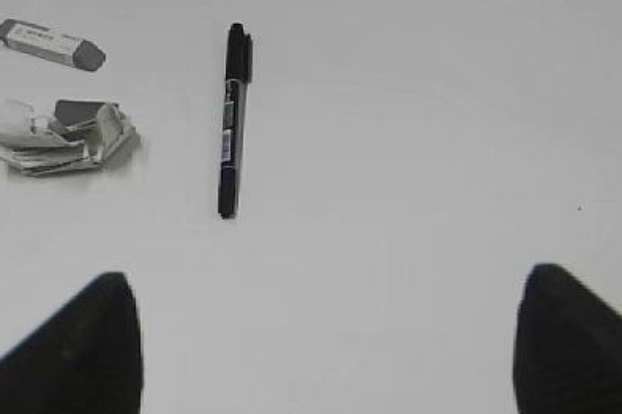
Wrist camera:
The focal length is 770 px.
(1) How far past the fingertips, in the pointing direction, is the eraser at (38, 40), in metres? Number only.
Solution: 0.351
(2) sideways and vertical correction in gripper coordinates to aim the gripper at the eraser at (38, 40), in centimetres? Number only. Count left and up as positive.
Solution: (16.6, -4.7)
